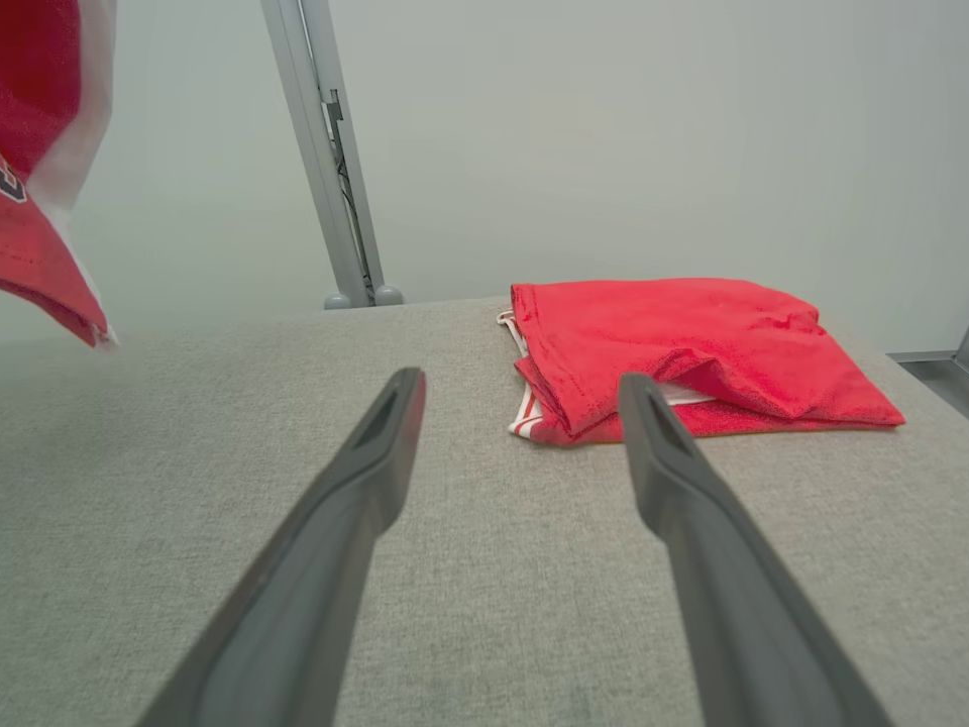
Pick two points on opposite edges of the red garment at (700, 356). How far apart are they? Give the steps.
Physical size ≈ 20.0 cm
Endpoints: (516, 366), (841, 349)
Size in the image = √((841 − 516)² + (366 − 349)²) = 325 px
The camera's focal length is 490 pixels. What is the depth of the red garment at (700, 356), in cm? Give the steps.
Depth = focal length × physical size / size in the image = 490 × 20.0 / 325 = 30.2 cm
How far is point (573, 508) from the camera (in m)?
0.23
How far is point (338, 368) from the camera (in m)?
0.33
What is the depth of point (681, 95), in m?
0.60
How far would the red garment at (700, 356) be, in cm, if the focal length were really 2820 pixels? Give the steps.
Depth = focal length × physical size / size in the image = 2820 × 20.0 / 325 = 173.5 cm
